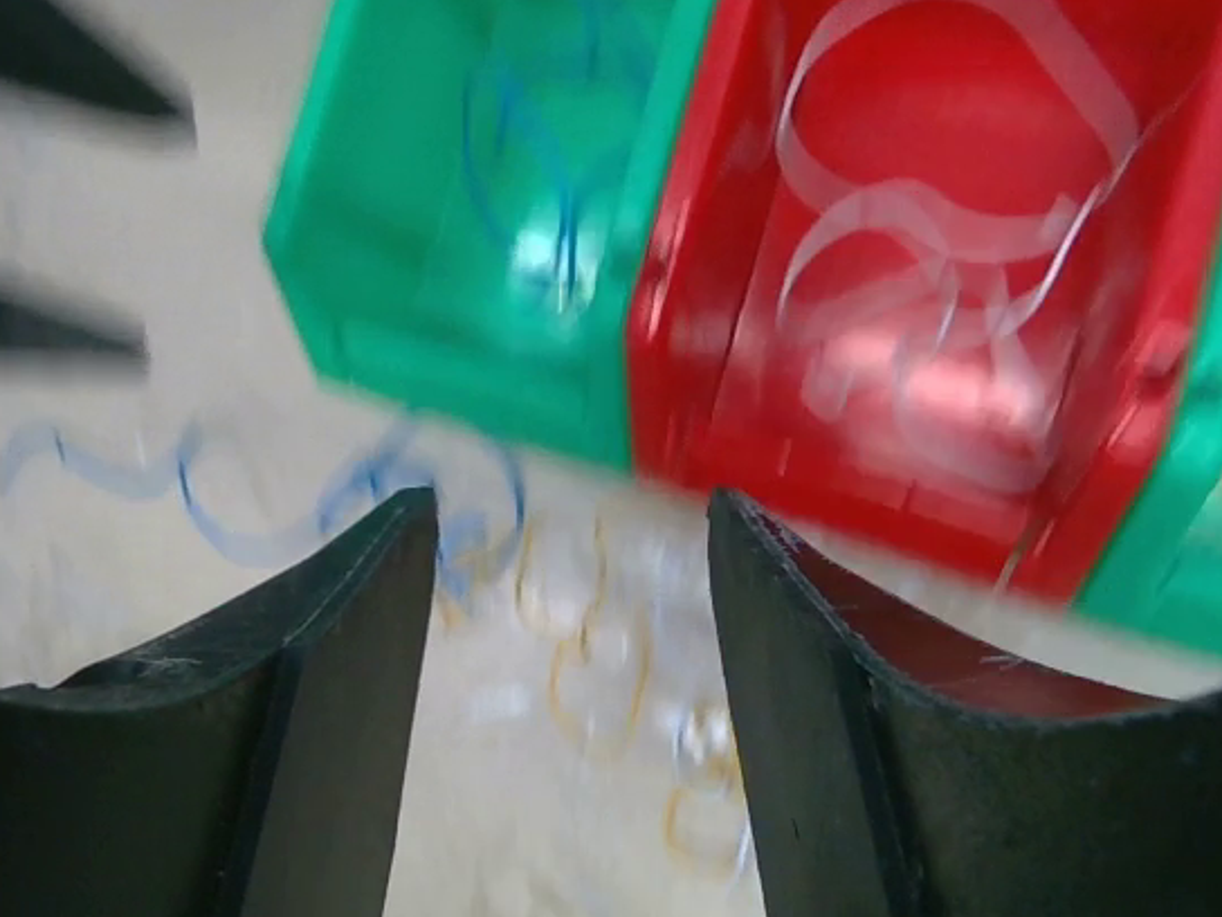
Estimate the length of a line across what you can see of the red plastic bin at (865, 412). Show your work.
True size: about 12.1 cm
Opposite edges: (689, 102), (1215, 239)
Size in the image = sqrt((1215 - 689)^2 + (239 - 102)^2) = 544 px
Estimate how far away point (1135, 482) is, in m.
0.186
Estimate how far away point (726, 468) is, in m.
0.249
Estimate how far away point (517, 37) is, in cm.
33.3
